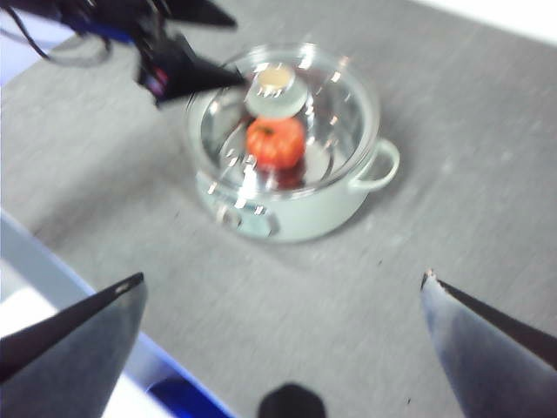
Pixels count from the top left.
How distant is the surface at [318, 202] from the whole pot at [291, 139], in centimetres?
~10 cm

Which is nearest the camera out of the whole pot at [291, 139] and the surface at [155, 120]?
It looks like the whole pot at [291, 139] is nearer.

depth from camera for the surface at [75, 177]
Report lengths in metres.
Roughly 0.63 m from the viewpoint.

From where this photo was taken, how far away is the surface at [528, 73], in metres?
Estimated at 0.66 m.

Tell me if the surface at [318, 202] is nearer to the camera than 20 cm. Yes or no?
No.

